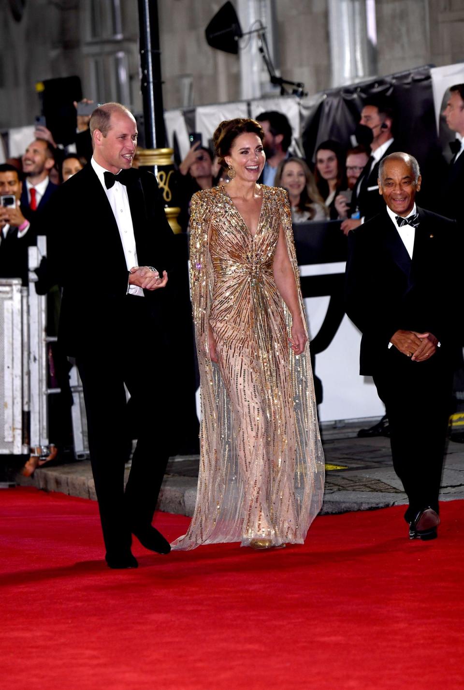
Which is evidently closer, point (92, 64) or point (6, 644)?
point (6, 644)

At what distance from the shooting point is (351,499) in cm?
1364

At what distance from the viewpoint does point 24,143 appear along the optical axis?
35.1m

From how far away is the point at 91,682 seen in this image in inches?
282

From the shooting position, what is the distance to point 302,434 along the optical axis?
1253cm

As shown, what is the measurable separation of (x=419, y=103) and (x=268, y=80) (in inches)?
1006

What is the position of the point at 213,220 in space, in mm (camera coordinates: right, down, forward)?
(-93, -621, 12117)

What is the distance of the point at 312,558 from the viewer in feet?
36.1

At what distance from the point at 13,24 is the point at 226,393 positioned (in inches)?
1825

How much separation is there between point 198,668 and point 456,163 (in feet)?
31.6

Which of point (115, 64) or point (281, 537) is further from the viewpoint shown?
point (115, 64)

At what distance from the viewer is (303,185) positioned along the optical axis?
21312 mm

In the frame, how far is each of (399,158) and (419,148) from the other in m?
9.30

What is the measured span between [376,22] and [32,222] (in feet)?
78.6

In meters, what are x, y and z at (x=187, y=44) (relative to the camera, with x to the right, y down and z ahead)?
(-0.91, -6.20, 50.22)

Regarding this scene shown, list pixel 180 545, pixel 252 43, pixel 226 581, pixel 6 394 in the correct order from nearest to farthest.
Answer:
1. pixel 226 581
2. pixel 180 545
3. pixel 6 394
4. pixel 252 43

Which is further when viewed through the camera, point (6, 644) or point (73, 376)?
point (73, 376)

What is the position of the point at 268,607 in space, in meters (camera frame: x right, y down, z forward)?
(0.14, 0.96, 8.95)

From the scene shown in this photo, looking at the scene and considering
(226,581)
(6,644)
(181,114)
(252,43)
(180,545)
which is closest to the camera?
(6,644)

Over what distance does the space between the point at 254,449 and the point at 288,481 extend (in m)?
0.34

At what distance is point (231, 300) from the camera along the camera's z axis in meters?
12.1

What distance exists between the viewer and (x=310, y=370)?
1266 cm

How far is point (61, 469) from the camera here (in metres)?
17.9
